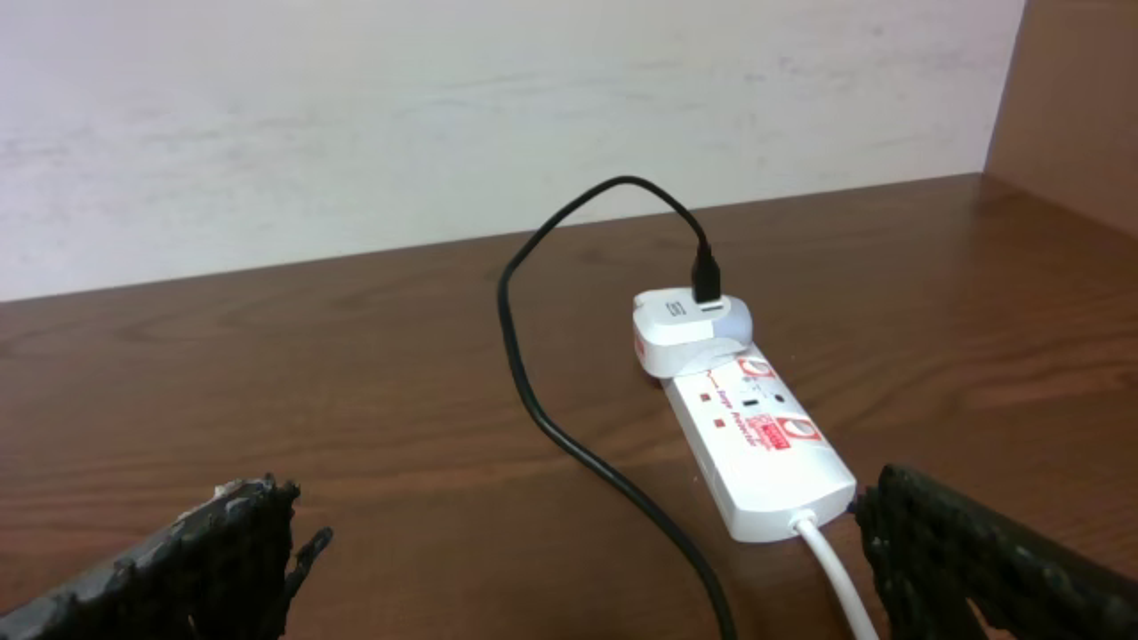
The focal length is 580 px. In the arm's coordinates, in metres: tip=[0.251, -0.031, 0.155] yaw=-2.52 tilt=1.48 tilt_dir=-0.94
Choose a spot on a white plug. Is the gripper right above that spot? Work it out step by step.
White plug: pixel (689, 329)
Going straight down, the gripper lands: below the image
Error right in the image ~ 0.061 m
Error up in the image ~ 0.228 m
Image right, in the arm's axes = (cos(yaw), sin(yaw)) = (cos(-2.52), sin(-2.52)) = (-0.813, -0.582)
Image up, in the arm's axes = (-sin(yaw), cos(yaw)) = (0.582, -0.813)
Move = error right * image right + error up * image up = 0.061 * (-0.813, -0.582) + 0.228 * (0.582, -0.813) = (0.083, -0.221) m
Goal = tip + move = (0.251, -0.031) + (0.083, -0.221) = (0.334, -0.252) m
Length of the move = sqrt(0.083**2 + (-0.221)**2) = 0.236 m
Lined up (within 0.02 m)? 0.236 >= 0.02, so no
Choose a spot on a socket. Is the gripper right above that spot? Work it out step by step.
Socket: pixel (756, 436)
Going straight down, the gripper lands: below the image
Error right in the image ~ 0.085 m
Error up in the image ~ 0.163 m
Image right, in the arm's axes = (cos(yaw), sin(yaw)) = (cos(-2.52), sin(-2.52)) = (-0.813, -0.582)
Image up, in the arm's axes = (-sin(yaw), cos(yaw)) = (0.582, -0.813)
Move = error right * image right + error up * image up = 0.085 * (-0.813, -0.582) + 0.163 * (0.582, -0.813) = (0.026, -0.182) m
Goal = tip + move = (0.251, -0.031) + (0.026, -0.182) = (0.277, -0.213) m
Length of the move = sqrt(0.026**2 + (-0.182)**2) = 0.184 m
Lined up (within 0.02 m)? 0.184 >= 0.02, so no
